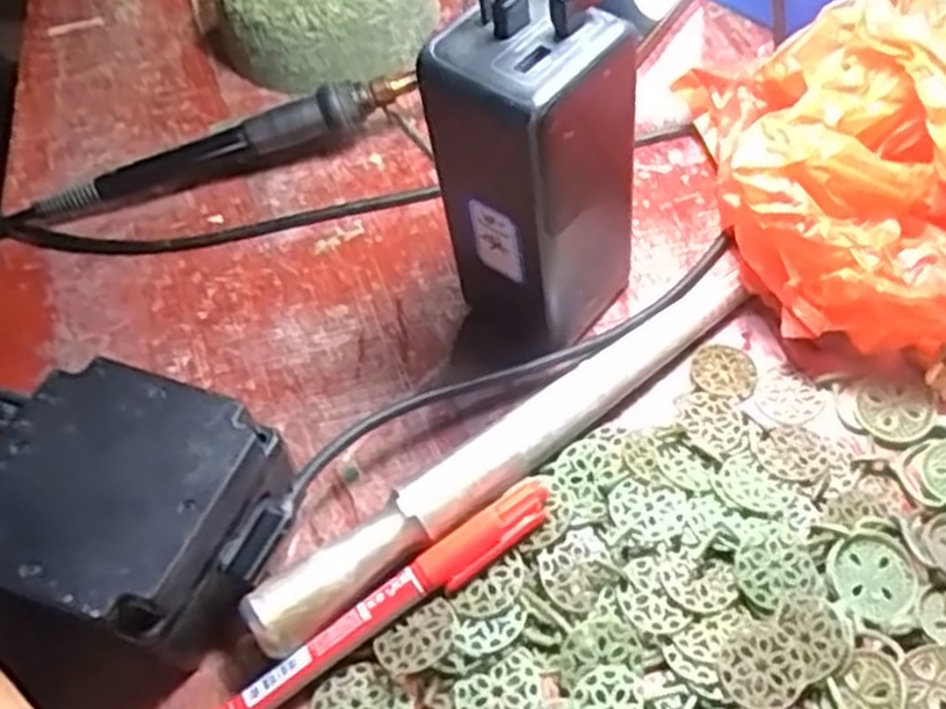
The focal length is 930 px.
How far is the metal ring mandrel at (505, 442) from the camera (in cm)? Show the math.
Edge pixels: (252, 638), (739, 269)
Real span ≈ 21.8 cm
Apparent span = √((739 − 252)² + (638 − 269)²) = 611 px
Depth = focal length × real span ÷ apparent span = 930 × 21.8 ÷ 611 = 33.2 cm
